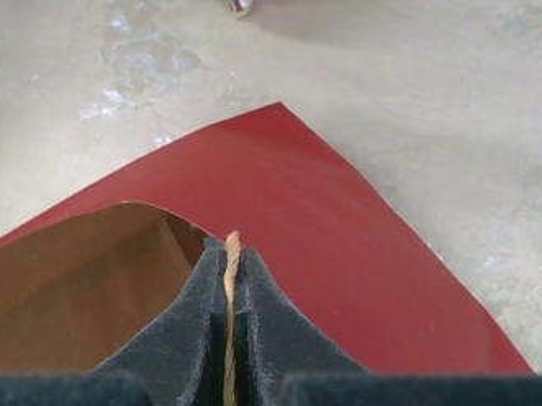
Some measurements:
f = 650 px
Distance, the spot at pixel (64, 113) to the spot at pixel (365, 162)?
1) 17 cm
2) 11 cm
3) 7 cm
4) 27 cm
4) 27 cm

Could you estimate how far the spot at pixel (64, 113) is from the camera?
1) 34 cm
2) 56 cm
2) 56 cm

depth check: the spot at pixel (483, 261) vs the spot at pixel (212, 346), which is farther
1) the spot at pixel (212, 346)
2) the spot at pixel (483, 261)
2) the spot at pixel (483, 261)

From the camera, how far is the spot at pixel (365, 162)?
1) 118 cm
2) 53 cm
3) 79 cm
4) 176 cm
2) 53 cm

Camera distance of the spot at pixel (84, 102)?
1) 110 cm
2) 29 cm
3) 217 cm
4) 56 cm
4) 56 cm

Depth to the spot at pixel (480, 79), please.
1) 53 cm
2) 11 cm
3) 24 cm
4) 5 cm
1) 53 cm

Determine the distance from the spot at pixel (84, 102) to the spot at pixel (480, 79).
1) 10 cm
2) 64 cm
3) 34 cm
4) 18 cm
3) 34 cm

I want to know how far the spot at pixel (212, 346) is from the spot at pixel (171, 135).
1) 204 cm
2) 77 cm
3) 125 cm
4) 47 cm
4) 47 cm

